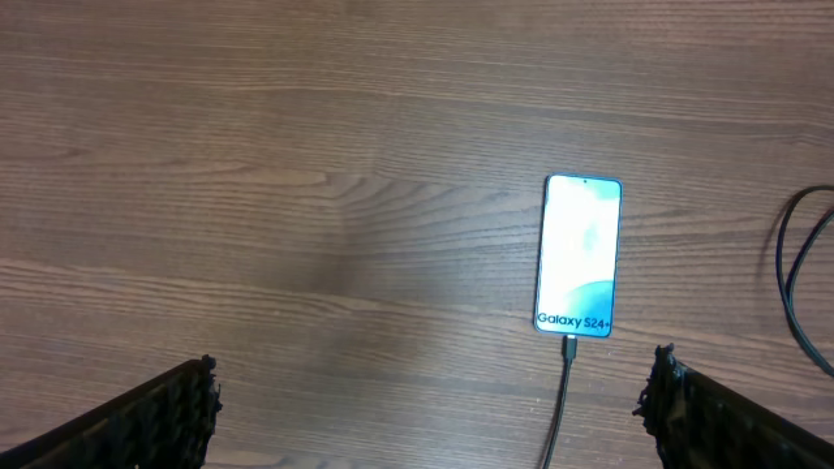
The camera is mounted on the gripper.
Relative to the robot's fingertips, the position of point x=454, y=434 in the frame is lower.
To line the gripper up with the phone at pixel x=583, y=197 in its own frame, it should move 16.4 centimeters to the right and 7.9 centimeters down.
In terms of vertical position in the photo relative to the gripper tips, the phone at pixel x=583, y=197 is further up.
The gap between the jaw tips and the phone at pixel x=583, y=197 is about 37.3 centimeters.
